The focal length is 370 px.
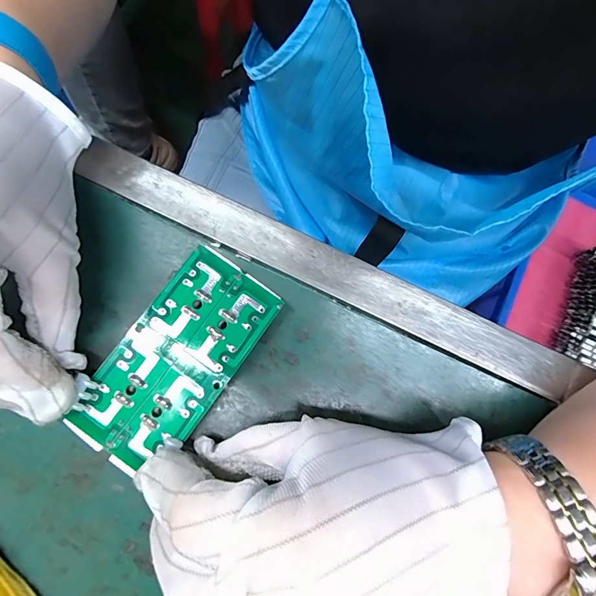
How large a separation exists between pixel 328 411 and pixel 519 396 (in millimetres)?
97

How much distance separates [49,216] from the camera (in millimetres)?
159

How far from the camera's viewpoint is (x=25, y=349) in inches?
5.78

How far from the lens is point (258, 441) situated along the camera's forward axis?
0.513 feet

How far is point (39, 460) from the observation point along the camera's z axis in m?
0.178

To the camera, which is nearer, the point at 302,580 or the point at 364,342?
the point at 302,580

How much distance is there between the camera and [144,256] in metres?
0.200

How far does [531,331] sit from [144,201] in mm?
1056

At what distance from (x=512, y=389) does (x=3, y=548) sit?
254mm

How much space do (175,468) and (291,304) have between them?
94 millimetres

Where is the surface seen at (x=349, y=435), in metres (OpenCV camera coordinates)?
(0.020, 0.053, 0.144)

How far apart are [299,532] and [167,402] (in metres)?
0.094

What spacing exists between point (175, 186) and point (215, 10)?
2.746ft

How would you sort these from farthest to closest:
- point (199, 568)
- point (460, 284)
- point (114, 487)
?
point (460, 284), point (114, 487), point (199, 568)

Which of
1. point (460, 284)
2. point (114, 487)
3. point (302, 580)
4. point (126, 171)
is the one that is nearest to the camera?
point (302, 580)

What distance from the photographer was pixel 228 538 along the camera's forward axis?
0.367 feet

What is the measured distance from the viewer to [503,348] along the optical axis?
0.625ft

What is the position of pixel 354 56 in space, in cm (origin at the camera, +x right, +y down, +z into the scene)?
(2.6, -11.0, 17.0)

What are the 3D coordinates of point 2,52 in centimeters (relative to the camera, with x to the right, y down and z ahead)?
(-13.1, -10.9, 16.5)

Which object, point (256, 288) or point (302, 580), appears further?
point (256, 288)

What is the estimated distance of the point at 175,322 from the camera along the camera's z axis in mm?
183

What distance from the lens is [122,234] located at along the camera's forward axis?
0.202 meters

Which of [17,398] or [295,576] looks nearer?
[295,576]
